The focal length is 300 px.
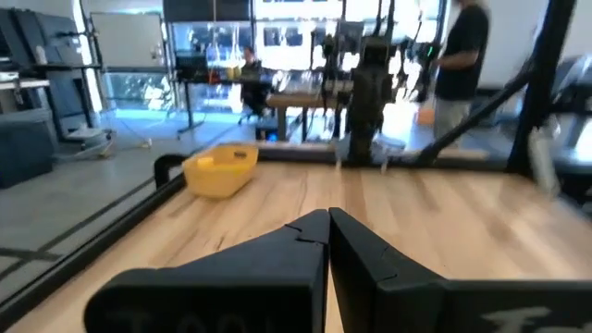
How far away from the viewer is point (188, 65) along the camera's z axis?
13.980ft

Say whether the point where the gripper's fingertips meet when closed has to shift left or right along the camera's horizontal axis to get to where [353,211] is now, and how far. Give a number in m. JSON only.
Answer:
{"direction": "right", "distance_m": 0.085}

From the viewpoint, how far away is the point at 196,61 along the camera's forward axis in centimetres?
424.5

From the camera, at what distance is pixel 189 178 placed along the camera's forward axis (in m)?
0.56

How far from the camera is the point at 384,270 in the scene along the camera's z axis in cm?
6.2

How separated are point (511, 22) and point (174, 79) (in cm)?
446.8

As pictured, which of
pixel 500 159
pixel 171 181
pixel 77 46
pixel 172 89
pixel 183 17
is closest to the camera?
pixel 171 181

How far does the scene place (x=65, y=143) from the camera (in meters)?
3.62

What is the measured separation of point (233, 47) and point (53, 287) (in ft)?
14.87

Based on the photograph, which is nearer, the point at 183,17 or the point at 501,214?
the point at 501,214

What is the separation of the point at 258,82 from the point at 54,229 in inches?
115.31

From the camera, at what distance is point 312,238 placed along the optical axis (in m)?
0.08

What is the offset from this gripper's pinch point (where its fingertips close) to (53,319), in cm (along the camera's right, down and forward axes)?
(-25.4, 13.0, 18.5)

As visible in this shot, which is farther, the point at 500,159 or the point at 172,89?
the point at 172,89

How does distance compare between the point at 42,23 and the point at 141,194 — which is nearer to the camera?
the point at 141,194

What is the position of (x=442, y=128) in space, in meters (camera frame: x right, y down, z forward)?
(1.134, -0.328, 2.356)

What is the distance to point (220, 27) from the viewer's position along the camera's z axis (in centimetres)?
430.3

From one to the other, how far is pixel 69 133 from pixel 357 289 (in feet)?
15.10

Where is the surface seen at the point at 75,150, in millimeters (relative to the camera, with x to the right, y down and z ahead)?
(-2672, -232, 3547)

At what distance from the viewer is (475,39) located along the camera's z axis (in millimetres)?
2080

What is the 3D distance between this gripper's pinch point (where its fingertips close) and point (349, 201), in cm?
45.3

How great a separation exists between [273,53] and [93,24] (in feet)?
8.53

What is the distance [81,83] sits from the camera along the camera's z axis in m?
3.80

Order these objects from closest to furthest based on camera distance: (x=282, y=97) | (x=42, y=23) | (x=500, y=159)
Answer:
(x=500, y=159) < (x=282, y=97) < (x=42, y=23)

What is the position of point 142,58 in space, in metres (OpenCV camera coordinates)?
(-2.342, -1.666, 4.465)

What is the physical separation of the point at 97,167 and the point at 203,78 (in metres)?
1.91

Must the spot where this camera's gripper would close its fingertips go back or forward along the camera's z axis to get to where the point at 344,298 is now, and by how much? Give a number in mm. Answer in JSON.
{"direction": "back", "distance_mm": 29}
